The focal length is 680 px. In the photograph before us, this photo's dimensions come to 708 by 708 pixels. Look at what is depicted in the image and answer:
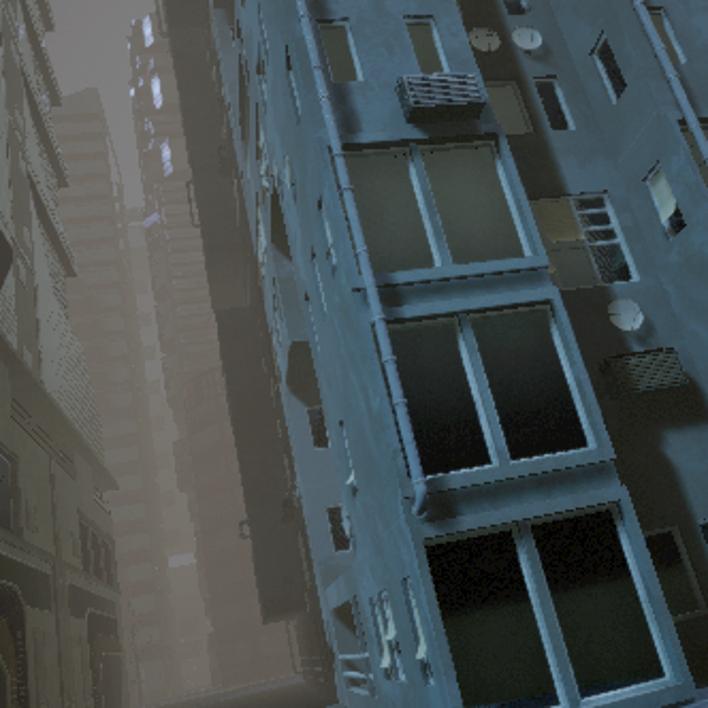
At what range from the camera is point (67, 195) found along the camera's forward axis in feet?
266

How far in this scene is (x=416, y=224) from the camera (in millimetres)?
10477

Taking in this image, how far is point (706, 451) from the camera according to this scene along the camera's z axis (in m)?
11.1

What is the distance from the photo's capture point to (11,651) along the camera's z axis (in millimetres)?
17589

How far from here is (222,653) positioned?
5306 centimetres

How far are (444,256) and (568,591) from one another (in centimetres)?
493

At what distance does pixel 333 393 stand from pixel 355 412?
5.53ft

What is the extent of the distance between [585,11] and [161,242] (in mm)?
63787

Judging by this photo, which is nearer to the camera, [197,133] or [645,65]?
[645,65]

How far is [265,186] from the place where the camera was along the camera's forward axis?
59.4ft

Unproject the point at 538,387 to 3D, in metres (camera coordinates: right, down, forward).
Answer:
(2.60, 0.49, 9.62)

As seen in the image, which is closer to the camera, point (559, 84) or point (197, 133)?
point (559, 84)

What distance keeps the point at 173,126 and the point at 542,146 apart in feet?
235

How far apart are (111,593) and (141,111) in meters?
64.5

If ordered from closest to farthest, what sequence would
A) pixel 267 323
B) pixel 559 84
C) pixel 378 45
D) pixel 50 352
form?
pixel 378 45 → pixel 559 84 → pixel 267 323 → pixel 50 352

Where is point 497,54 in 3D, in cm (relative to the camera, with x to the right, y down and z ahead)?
(287, -593, 1415)

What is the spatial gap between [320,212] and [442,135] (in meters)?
2.26

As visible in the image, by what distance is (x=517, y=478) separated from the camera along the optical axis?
8.84m

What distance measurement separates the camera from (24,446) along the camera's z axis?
72.4ft

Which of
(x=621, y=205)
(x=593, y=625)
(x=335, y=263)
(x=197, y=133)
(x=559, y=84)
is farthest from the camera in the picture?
(x=197, y=133)

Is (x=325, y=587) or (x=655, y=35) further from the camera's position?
(x=325, y=587)

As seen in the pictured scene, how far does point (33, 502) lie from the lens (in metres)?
21.9

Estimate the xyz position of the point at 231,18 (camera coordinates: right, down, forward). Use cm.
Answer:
(-448, -1214, 2593)
